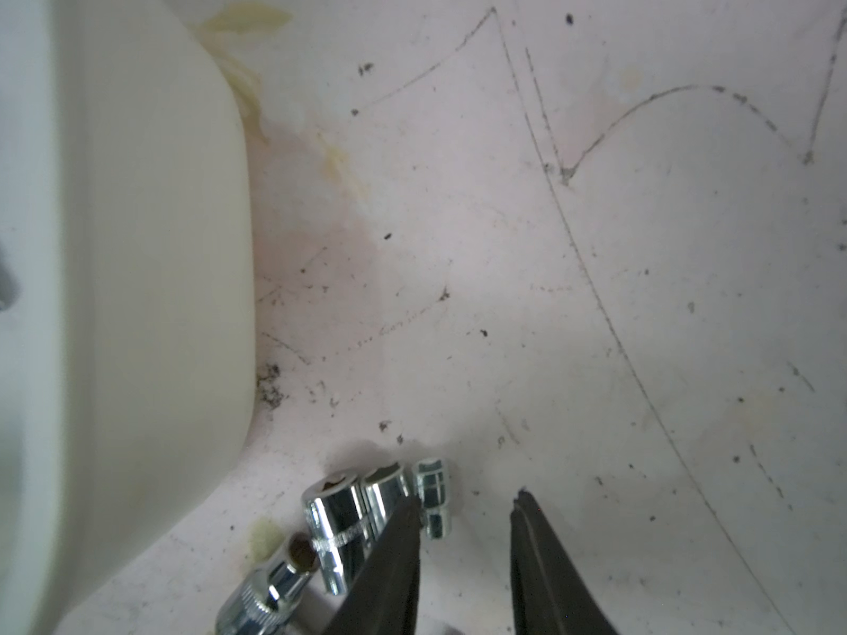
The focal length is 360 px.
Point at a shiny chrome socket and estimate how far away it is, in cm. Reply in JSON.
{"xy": [337, 512], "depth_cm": 9.9}
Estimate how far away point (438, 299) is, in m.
0.112
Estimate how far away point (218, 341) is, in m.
0.085
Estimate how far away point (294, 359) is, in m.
0.114
